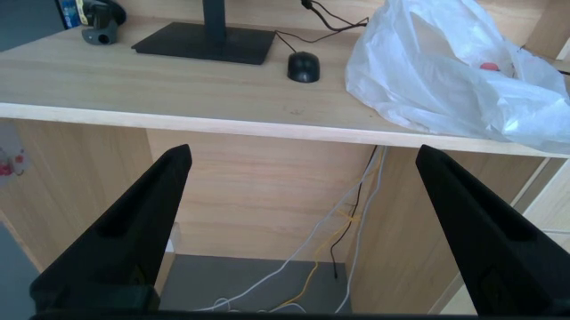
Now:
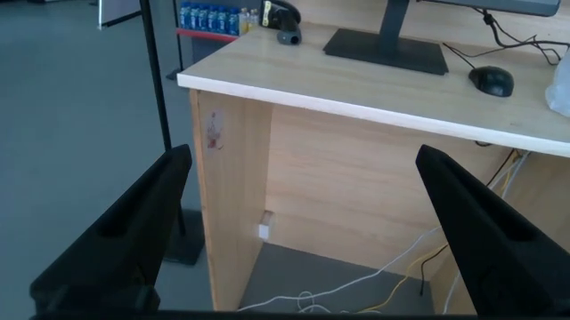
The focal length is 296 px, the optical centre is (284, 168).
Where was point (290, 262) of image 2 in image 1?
[204, 269]
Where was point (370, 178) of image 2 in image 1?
[261, 173]
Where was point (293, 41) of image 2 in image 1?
[102, 40]
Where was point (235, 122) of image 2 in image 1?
[56, 137]
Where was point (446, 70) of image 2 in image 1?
[264, 59]
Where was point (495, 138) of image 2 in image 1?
[266, 129]
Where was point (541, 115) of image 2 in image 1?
[333, 98]
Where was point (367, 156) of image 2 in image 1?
[252, 152]
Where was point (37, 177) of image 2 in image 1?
out of view
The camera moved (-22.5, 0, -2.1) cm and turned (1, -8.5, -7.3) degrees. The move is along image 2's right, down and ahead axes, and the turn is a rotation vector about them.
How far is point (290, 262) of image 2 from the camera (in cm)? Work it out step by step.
In image 1: (204, 269)
Lens distortion: small
Without the rotation = (204, 269) rotated by (-1, 8.5, 7.3) degrees = (237, 264)
Disparity in x = 237 - 290 = -53 px
Pixels from centre = 237 - 284 = -47 px
Depth = (focal length * move right - pixels from centre * move ahead) / disparity = (296 * (-22.5) - (-47) * (-2.1)) / (-53) = (-6660 - 98.7) / (-53) = -6758.7 / (-53) = 127.5 cm
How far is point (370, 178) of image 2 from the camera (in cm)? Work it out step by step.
In image 1: (261, 173)
Lens distortion: small
Without the rotation = (261, 173) rotated by (-1, 8.5, 7.3) degrees = (304, 178)
Disparity in x = 304 - 370 = -66 px
Pixels from centre = 304 - 284 = 20 px
Depth = (focal length * move right - pixels from centre * move ahead) / disparity = (296 * (-22.5) - 20 * (-2.1)) / (-66) = (-6660 - (-42)) / (-66) = -6618 / (-66) = 100.3 cm
